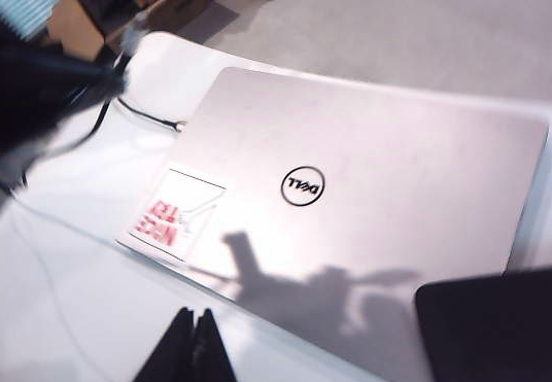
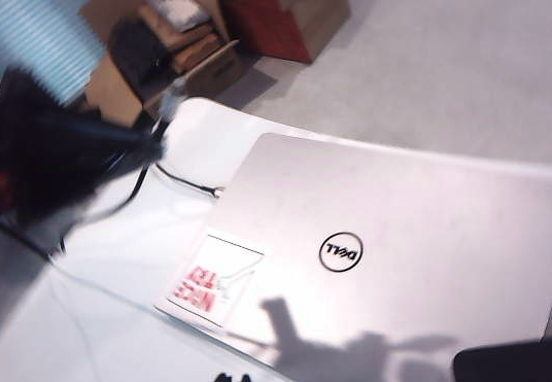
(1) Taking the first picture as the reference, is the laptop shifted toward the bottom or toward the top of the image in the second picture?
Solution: toward the bottom
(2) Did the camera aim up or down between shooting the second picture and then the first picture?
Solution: down
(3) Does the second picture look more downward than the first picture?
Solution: no
